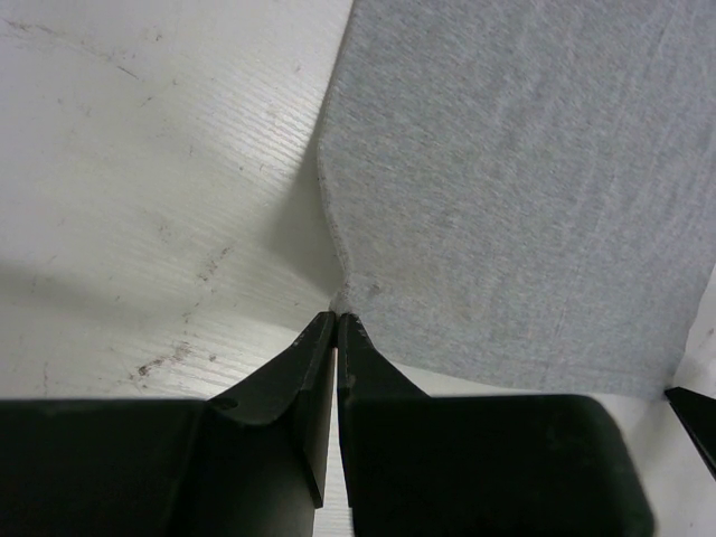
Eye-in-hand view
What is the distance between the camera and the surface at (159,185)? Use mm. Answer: 158 millimetres
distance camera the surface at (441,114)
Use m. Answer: 0.206 metres
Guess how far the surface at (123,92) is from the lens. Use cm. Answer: 14.7 centimetres
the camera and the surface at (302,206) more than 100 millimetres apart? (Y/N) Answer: Y
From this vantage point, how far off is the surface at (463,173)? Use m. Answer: 0.220 metres
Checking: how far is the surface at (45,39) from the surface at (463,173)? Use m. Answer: 0.176 metres
